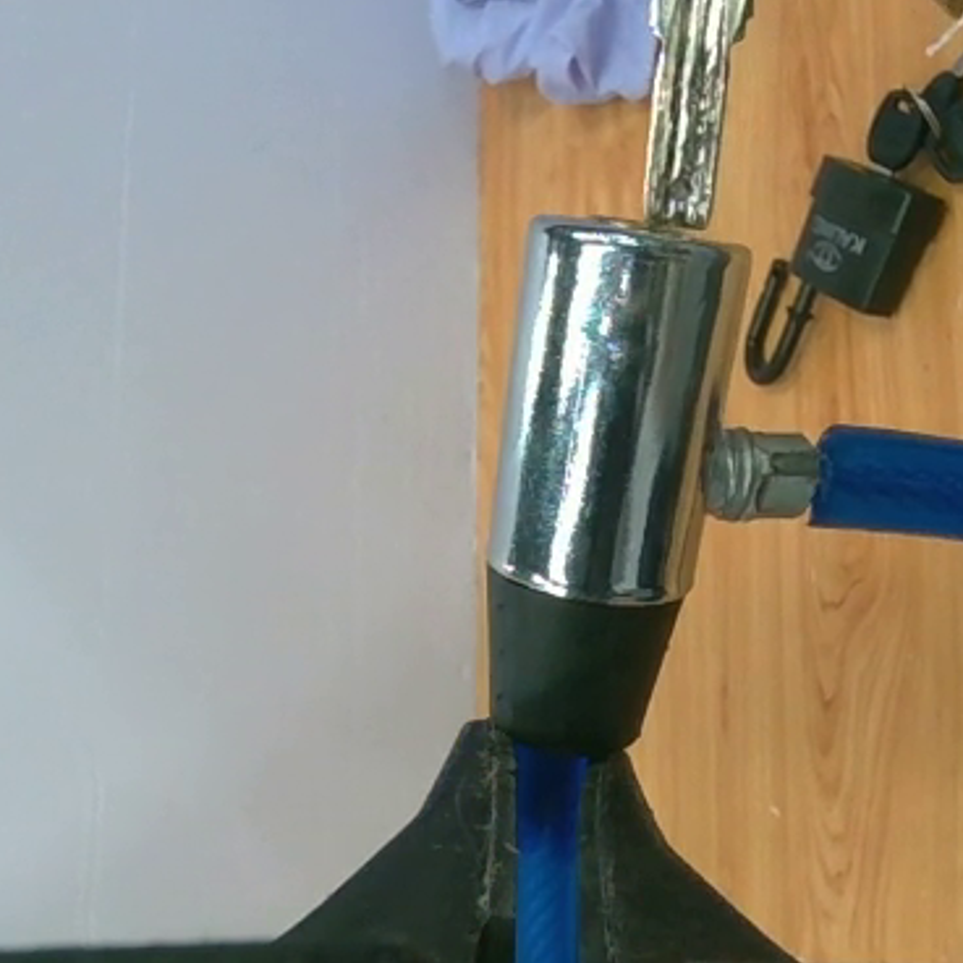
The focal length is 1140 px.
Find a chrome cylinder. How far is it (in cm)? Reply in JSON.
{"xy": [626, 331], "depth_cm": 11.5}
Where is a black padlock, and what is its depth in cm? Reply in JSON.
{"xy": [875, 221], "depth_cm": 43.0}
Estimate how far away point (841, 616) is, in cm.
46.8
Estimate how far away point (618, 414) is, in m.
0.117
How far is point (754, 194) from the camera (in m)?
0.530
